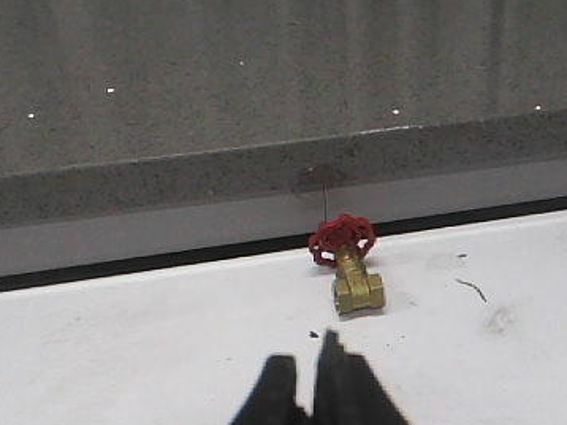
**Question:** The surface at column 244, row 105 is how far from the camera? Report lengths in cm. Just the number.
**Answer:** 65.3

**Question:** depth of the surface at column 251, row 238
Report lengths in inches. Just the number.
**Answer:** 24.7

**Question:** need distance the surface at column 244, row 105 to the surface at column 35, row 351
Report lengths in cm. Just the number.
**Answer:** 25.6

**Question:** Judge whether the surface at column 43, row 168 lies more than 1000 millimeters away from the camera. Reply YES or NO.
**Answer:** NO

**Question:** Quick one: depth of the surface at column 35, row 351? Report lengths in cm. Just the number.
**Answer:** 54.1

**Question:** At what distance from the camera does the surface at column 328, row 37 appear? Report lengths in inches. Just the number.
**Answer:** 31.4

